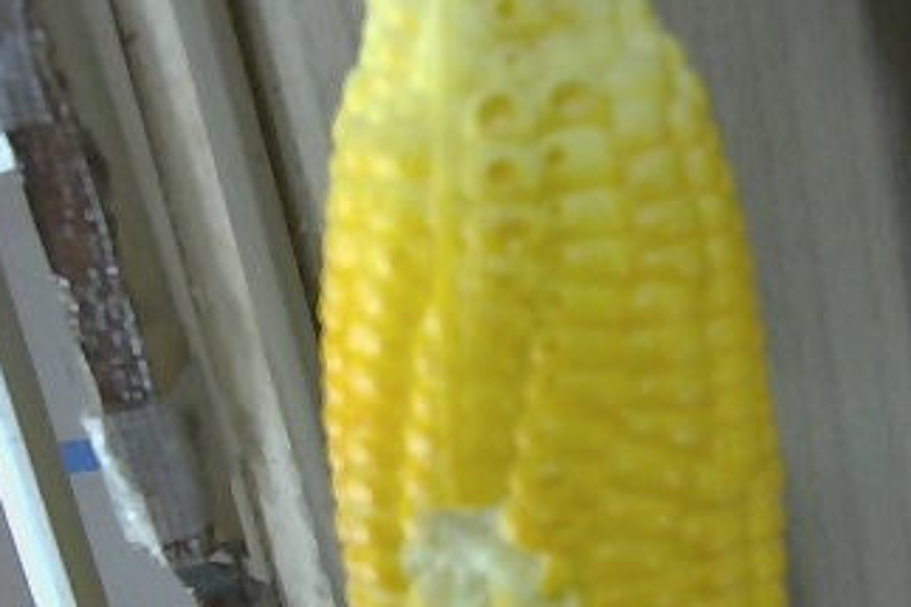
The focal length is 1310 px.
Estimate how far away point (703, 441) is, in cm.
12.0
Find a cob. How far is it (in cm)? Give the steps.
Position in the image: (548, 461)
Edge pixels: (322, 356), (764, 345)
Apparent size = √((764 - 322)² + (356 - 345)²) = 442 px
Physical size ≈ 4.2 cm
Distance = focal length · physical size / apparent size = 1310 · 4.2 / 442 = 12.4 cm
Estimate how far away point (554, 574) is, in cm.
11.8
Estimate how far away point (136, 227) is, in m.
0.177
